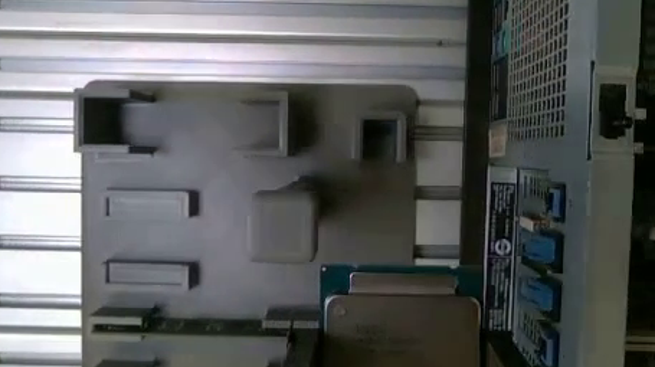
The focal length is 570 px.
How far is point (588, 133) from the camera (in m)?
0.206
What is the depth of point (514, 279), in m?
0.359
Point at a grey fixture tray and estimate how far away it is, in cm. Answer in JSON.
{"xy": [226, 190], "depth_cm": 37.1}
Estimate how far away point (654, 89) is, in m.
0.354
